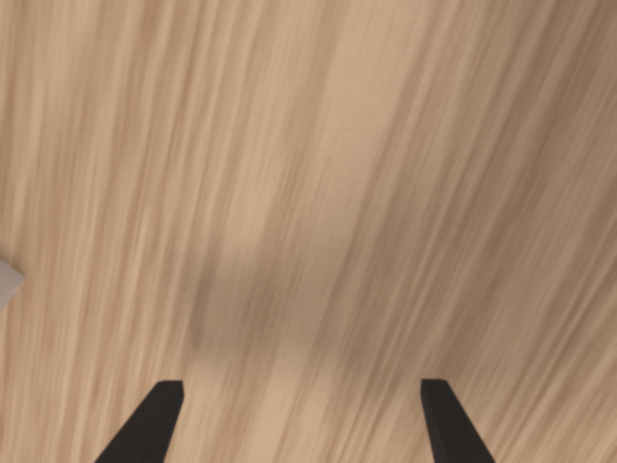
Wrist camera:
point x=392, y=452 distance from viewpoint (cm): 19
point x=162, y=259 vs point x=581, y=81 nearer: point x=581, y=81
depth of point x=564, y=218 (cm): 16
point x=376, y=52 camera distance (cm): 14
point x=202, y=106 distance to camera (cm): 15
